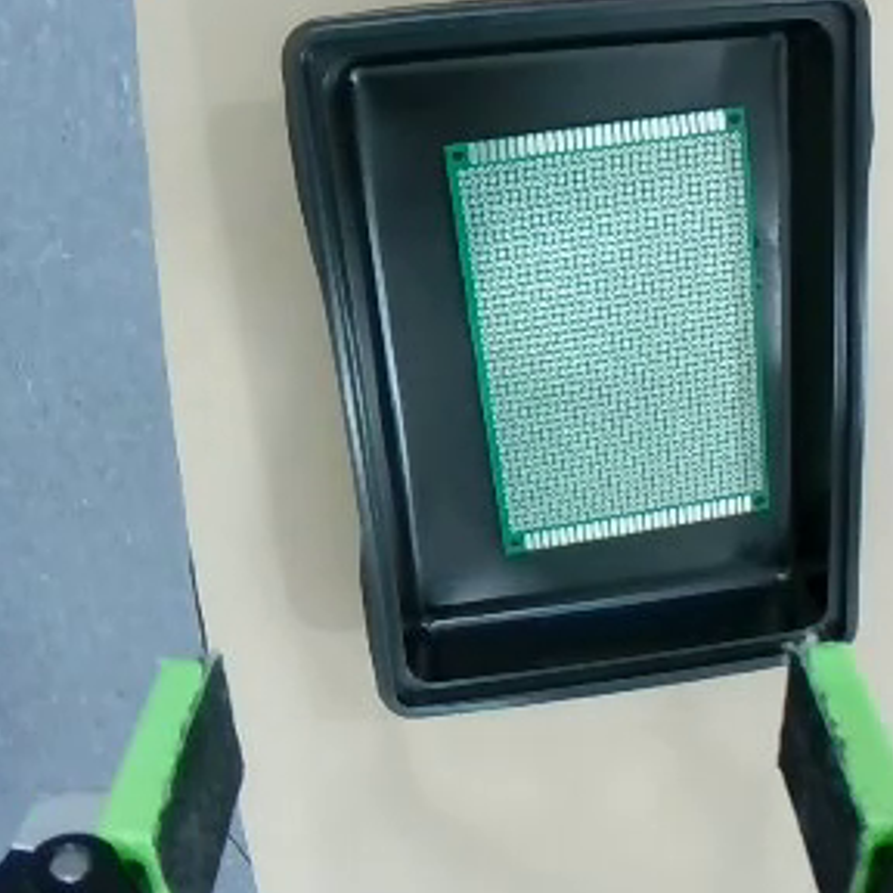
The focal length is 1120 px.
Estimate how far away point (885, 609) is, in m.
0.344
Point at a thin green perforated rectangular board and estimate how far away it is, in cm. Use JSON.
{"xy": [609, 234], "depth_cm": 29.1}
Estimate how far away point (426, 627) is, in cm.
31.5
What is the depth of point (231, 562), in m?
0.314
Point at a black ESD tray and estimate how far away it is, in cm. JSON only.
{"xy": [469, 621], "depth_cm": 32.0}
